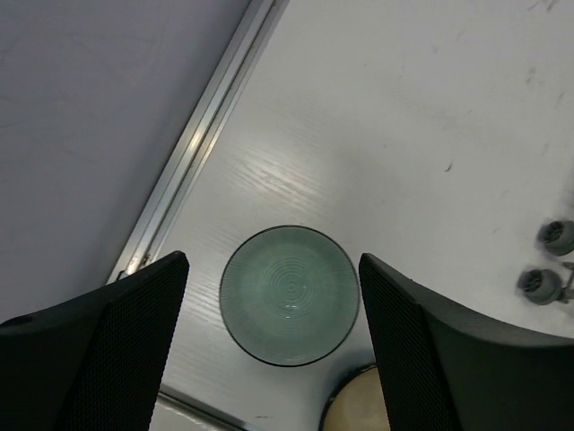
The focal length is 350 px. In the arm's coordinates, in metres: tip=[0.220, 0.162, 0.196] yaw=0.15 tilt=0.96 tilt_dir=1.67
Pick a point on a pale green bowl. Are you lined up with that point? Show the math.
Pale green bowl: pixel (290, 289)
Where the gripper would land, going straight down: (266, 252)
Gap right in the image ≈ 0.023 m
Gap up in the image ≈ -0.034 m
Image right, in the arm's axes = (cos(yaw), sin(yaw)) = (cos(0.15), sin(0.15)) = (0.989, 0.149)
Image up, in the arm's axes = (-sin(yaw), cos(yaw)) = (-0.149, 0.989)
Move = gap right × image right + gap up × image up = 0.023 × (0.989, 0.149) + (-0.034) × (-0.149, 0.989) = (0.028, -0.030) m
Target = tip + move = (0.220, 0.162) + (0.028, -0.030) = (0.248, 0.132) m
Length of the move = √(0.028² + (-0.030)²) = 0.041 m
Lined up (within 0.02 m)? 0.041 ≥ 0.02, so no
